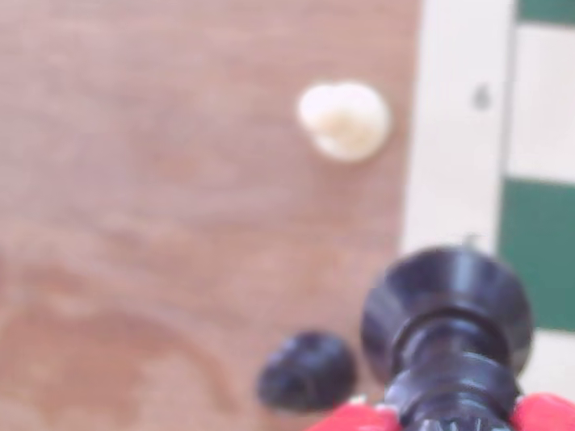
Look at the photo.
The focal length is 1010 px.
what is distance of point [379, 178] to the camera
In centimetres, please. ~24.8 cm
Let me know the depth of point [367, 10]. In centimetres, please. ~25.0 cm
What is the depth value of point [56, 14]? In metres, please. ~0.276 m
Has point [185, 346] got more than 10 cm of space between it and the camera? Yes
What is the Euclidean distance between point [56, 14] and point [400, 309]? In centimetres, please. ~17.9 cm
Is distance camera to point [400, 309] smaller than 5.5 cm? No
